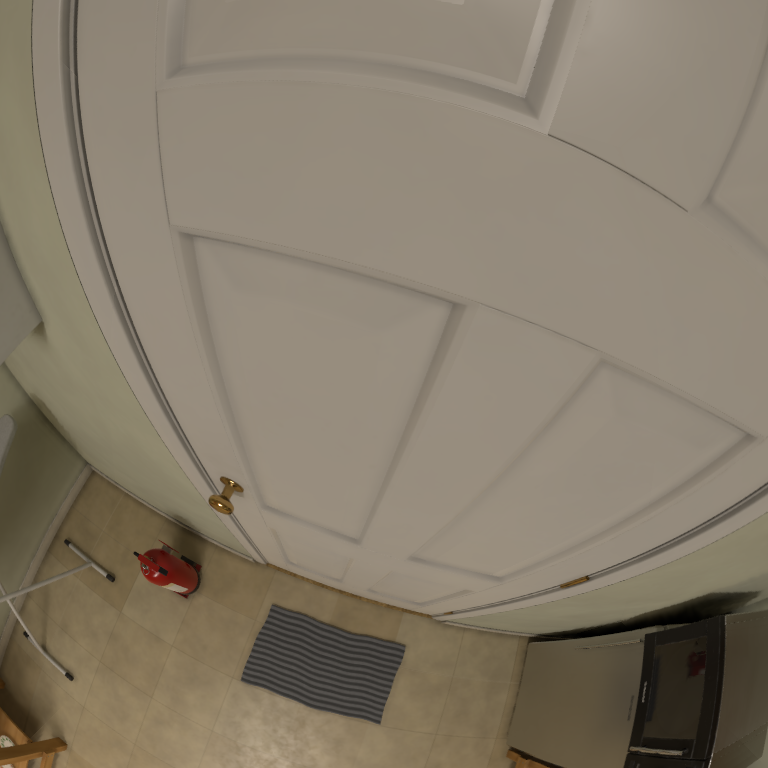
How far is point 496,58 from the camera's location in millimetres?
109

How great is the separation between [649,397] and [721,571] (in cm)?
61.6

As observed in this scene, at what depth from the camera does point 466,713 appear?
1045mm

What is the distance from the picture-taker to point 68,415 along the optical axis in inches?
30.61

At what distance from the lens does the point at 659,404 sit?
22.6 cm

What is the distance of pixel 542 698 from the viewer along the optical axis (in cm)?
92.3

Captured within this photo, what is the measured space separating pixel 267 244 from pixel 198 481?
0.62m

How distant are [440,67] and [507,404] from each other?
0.23 m

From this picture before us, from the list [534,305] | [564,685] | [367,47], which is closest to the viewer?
[367,47]

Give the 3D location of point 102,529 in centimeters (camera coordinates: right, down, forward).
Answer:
(-143.3, 74.1, 126.6)

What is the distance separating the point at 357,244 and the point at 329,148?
0.06m

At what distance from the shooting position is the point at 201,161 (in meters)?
0.18

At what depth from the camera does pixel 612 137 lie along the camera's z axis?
112mm

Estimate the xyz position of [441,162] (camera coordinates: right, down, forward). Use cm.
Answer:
(2.9, -11.2, 15.1)

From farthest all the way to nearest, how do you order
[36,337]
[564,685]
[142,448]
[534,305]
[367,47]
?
[564,685] > [142,448] > [36,337] > [534,305] > [367,47]

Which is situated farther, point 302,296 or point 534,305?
point 302,296

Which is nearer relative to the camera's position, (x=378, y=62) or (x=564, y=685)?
(x=378, y=62)

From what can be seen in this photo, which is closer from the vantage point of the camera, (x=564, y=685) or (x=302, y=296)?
(x=302, y=296)

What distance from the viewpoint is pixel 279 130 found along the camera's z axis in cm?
15.5

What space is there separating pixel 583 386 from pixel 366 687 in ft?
5.14

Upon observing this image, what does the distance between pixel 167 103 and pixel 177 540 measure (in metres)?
1.75

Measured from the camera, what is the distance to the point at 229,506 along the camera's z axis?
1.904 ft

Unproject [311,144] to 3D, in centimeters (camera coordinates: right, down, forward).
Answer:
(-4.0, -13.2, 15.9)
